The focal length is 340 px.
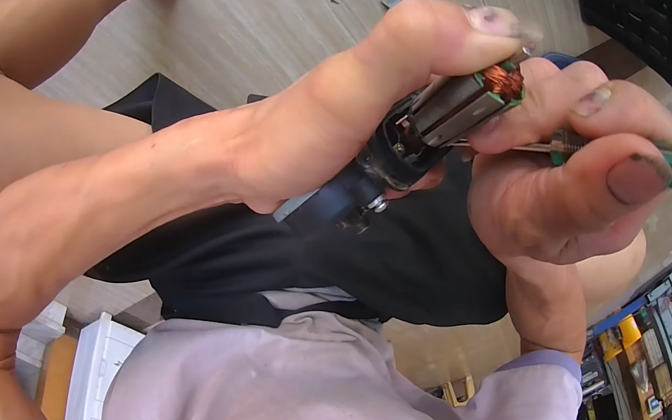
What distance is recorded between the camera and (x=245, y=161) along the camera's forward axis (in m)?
0.118

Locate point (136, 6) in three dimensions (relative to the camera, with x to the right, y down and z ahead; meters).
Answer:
(-0.301, -0.332, 0.393)

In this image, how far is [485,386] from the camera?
0.908ft

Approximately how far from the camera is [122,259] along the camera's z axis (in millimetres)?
255

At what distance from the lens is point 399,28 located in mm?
78

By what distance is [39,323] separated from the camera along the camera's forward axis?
82.9 cm

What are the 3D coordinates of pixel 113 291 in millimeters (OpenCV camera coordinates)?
(-782, 284, 978)

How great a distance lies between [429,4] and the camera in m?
0.076

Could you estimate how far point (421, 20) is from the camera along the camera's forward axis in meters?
0.076

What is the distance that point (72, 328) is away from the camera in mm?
976

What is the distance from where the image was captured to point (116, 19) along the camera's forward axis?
396mm

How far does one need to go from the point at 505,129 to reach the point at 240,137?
0.315 feet

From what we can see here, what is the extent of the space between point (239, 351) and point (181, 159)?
196mm

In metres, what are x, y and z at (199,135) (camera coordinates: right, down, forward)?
(-0.053, -0.030, 0.123)
